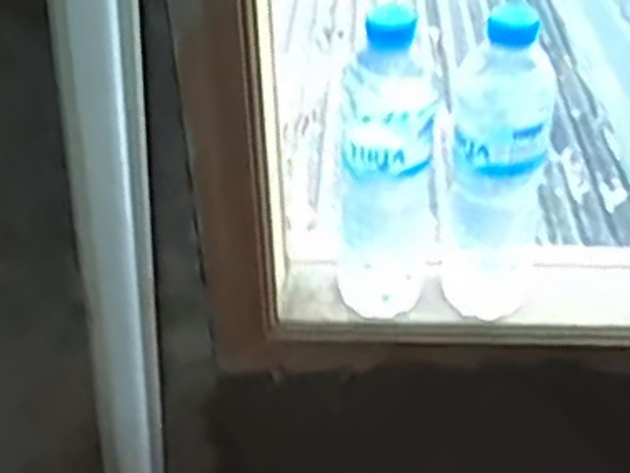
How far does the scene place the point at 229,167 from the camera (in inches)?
24.53

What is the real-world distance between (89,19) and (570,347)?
0.408 metres

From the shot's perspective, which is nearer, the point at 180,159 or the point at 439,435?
the point at 180,159

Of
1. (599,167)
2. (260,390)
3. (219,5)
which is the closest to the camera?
(219,5)

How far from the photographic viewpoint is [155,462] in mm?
753

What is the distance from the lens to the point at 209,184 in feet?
2.076

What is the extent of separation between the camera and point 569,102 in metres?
2.506

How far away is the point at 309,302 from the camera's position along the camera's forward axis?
0.741 metres

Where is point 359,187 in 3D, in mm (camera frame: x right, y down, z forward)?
(29, -32, 642)

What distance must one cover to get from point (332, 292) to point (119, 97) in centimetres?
26.6

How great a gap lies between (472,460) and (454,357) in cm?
12.3

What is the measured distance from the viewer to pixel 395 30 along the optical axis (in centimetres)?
58.7

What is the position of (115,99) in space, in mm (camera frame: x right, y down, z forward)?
(-106, -73, 528)

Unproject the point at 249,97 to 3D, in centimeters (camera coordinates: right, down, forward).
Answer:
(-3.9, -8.3, 59.2)

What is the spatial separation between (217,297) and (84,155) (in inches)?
7.08

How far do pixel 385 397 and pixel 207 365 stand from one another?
14.3 centimetres

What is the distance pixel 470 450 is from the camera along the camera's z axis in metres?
0.781

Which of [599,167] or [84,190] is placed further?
[599,167]

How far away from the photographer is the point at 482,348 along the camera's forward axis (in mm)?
708

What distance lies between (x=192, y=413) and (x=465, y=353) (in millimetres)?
219

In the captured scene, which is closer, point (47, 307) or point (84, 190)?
point (84, 190)

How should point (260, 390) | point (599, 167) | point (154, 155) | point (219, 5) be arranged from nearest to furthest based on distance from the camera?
point (219, 5), point (154, 155), point (260, 390), point (599, 167)

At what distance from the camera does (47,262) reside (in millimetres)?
672
